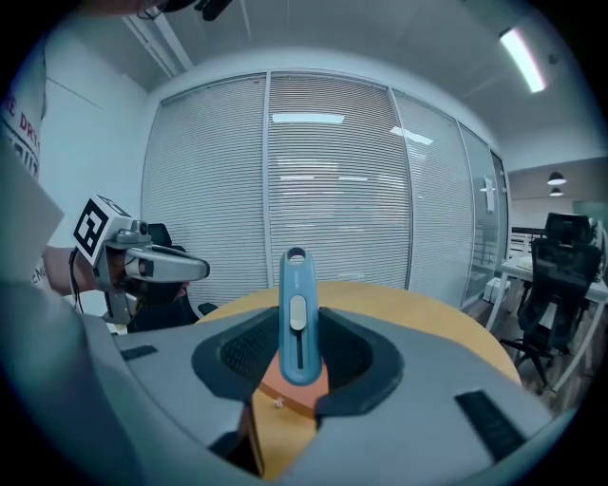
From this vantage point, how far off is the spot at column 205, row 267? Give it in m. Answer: 0.166 metres
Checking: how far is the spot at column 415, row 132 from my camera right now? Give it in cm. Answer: 91.6 centimetres
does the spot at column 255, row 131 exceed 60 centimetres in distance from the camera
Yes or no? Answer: yes
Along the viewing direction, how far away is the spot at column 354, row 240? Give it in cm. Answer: 96.3 centimetres
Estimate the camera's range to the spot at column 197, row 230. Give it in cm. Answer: 87.2 centimetres
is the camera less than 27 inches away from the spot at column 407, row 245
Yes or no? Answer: no
